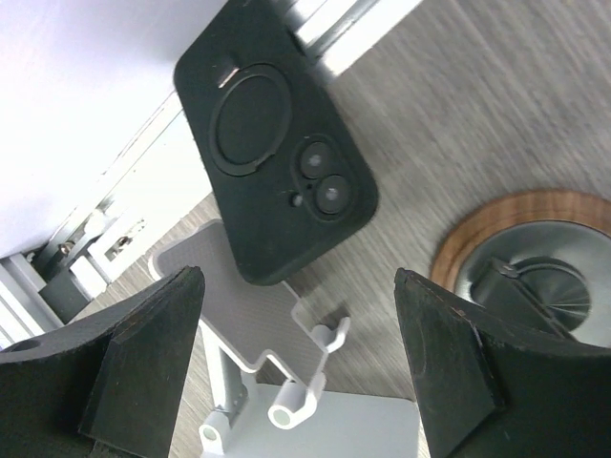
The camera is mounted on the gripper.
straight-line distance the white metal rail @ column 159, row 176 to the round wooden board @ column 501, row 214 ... 21.3 centimeters
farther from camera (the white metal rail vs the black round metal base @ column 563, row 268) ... The white metal rail
